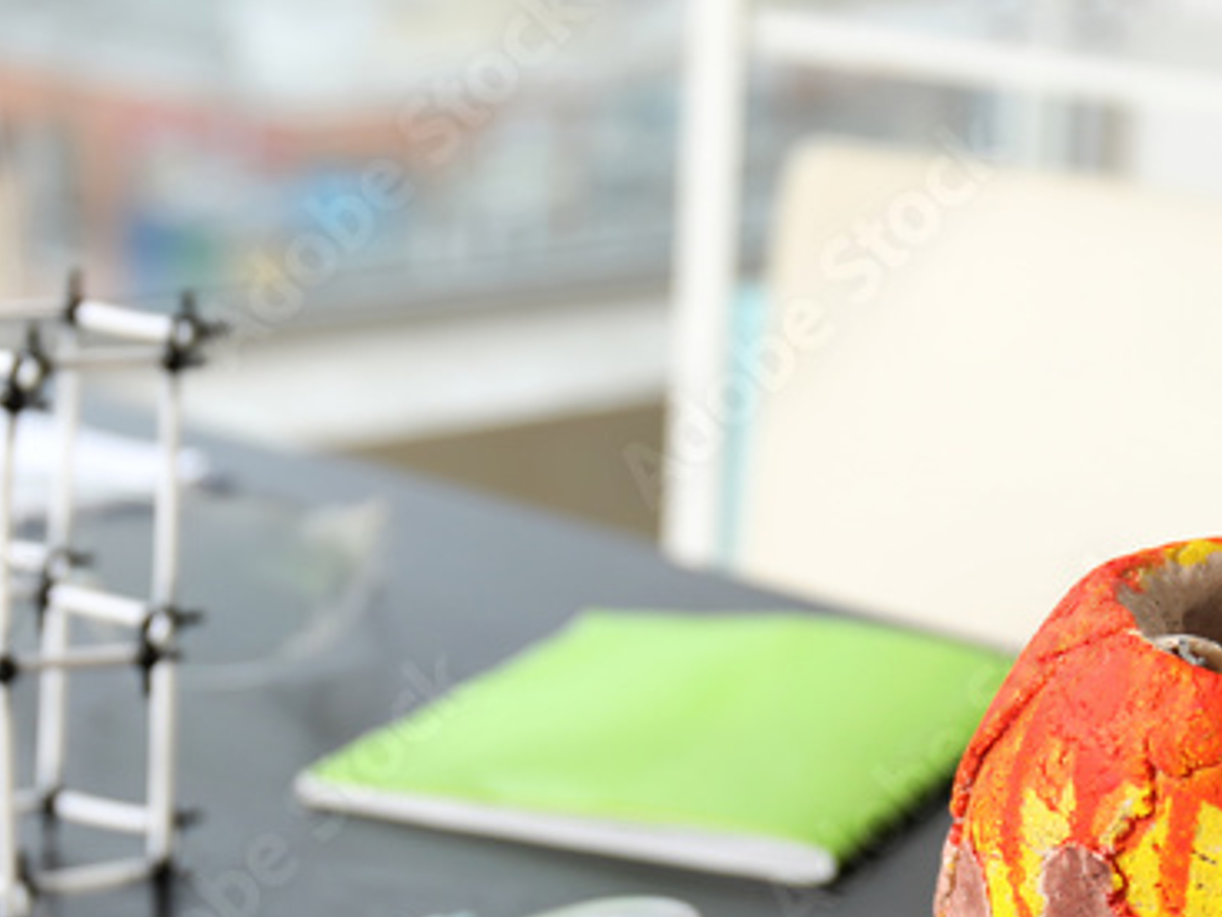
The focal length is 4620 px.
Question: Which object lies further away from the lens, the surface at (433,802) or the surface at (1153,682)?
Answer: The surface at (433,802)

Question: What distance is there between the green notebook near (685,739) and the surface at (1153,682), in feet?
Answer: ~1.5 ft

Question: the depth at the green notebook near (685,739), in feet?
Answer: ~4.1 ft

Question: Does the surface at (493,818) fall at a range of less than 2 ft from the camera? Yes or no?
Answer: No

Question: How much distance lies between the surface at (493,818) and the surface at (934,343), point to point, in feet?
Answer: ~1.7 ft

Question: what depth is the surface at (934,343) at
(Unit: feet)
Answer: ~5.5 ft

